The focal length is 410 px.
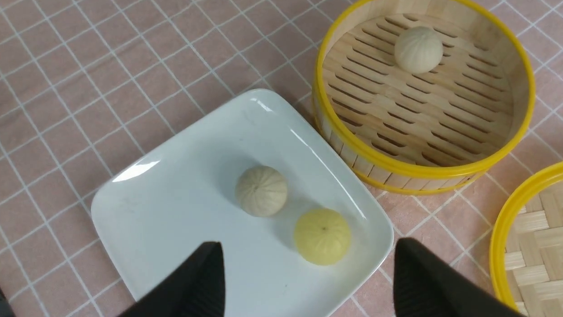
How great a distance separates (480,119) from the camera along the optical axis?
0.44 metres

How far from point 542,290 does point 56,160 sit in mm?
521

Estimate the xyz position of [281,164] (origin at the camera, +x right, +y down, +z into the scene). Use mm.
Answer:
(0, 6, 449)

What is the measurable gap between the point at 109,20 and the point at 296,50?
0.25 metres

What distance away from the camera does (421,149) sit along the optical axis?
0.43 meters

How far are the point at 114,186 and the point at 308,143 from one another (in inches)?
8.30

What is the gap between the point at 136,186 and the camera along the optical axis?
442 mm

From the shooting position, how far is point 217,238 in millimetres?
421

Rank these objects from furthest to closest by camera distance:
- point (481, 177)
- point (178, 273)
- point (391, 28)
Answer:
point (391, 28) → point (481, 177) → point (178, 273)

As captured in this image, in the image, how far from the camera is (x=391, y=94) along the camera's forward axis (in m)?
0.46

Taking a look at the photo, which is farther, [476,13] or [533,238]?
[476,13]

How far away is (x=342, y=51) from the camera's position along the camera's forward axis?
47.8 cm

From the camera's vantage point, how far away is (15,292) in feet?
1.34

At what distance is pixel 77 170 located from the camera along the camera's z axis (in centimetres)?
45.8

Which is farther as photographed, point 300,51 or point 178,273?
point 300,51

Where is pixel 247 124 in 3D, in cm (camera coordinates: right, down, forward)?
(-3.9, -3.8, 46.6)

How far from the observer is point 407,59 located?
448 mm

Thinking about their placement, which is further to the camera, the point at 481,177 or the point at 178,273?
the point at 481,177

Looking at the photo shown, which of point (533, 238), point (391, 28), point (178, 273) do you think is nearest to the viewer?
point (178, 273)

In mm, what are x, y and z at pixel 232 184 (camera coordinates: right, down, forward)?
(-53, 28, 443)

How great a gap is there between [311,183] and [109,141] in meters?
0.23

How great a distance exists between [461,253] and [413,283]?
13.87 inches

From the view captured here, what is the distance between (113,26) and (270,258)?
36.0 cm
